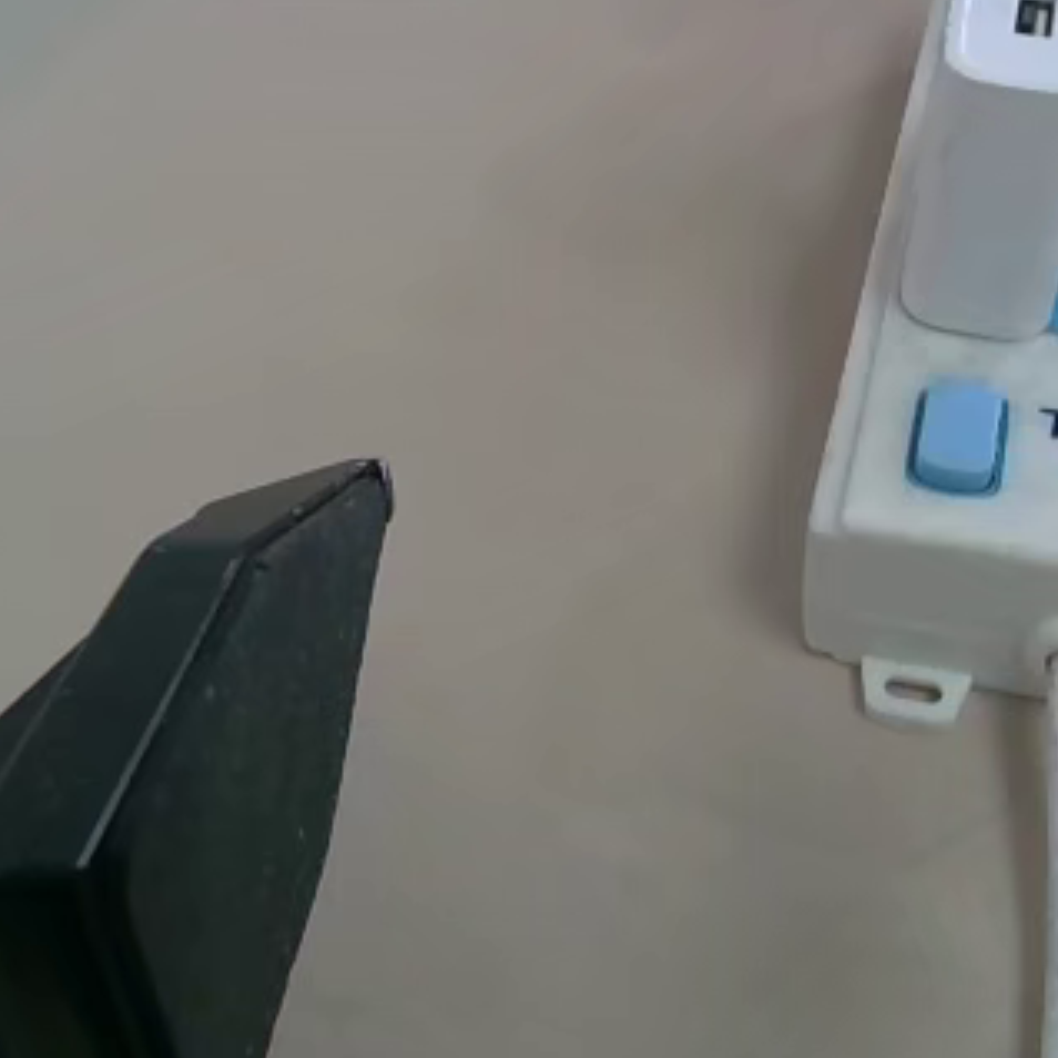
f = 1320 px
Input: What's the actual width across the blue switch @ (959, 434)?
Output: 1.2 cm
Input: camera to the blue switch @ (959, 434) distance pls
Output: 17.7 cm
